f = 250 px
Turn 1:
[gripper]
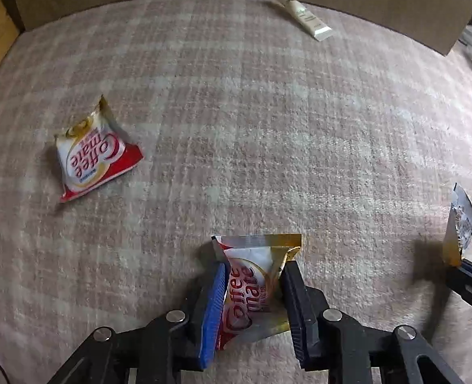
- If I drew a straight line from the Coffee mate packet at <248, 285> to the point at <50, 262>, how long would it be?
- 14.6 centimeters
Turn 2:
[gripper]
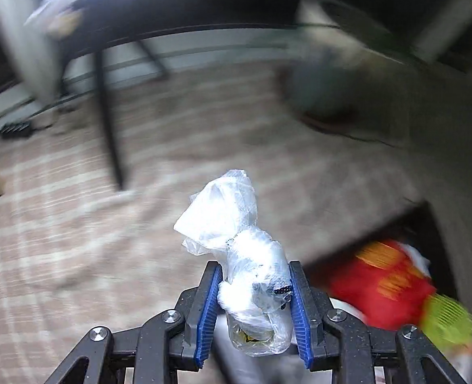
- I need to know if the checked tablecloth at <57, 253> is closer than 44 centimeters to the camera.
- yes
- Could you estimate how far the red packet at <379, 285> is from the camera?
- 20.2 centimeters
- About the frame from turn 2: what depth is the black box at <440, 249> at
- 25.1 centimeters
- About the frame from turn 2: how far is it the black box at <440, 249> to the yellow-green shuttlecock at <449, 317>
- 14.9 centimeters
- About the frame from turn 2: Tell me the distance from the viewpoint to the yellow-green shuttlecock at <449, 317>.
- 13.9 centimeters
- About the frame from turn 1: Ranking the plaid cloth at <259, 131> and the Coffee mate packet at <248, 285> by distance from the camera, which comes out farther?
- the plaid cloth
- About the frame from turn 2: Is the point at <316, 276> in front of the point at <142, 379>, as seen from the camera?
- no
